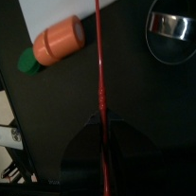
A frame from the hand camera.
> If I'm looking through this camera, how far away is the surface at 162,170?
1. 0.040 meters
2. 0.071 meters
2
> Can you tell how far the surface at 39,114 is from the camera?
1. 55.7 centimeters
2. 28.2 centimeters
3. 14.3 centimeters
2
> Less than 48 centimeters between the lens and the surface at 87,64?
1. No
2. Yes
2
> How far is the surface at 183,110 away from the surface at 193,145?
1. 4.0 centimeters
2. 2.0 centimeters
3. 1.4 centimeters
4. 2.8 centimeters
1
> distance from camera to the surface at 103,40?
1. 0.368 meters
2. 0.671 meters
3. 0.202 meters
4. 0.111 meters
3
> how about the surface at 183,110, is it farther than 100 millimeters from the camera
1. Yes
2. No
1
